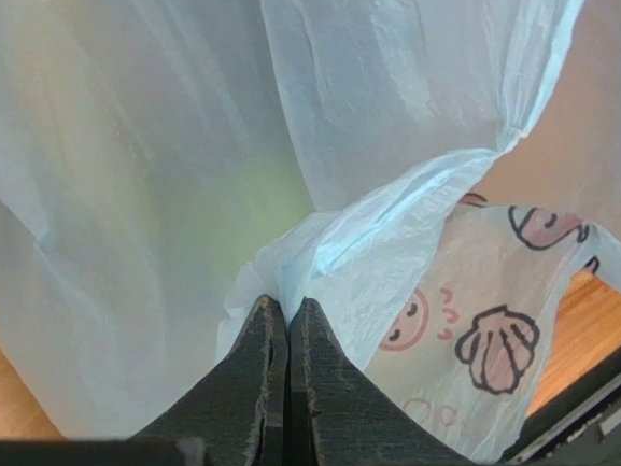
What's the 3D distance the spot at (597, 373) to the spot at (316, 387)?
about 54.2 cm
How far off is the spot at (597, 373) from whoever took this picture?
about 57.7 cm
i need the depth for the spot at (316, 387)
about 9.7 cm
ok so the spot at (19, 356) and the spot at (329, 408), which one is further away from the camera in this shot
the spot at (19, 356)
I want to know how far the spot at (601, 442) is from the camera.
about 57.8 cm
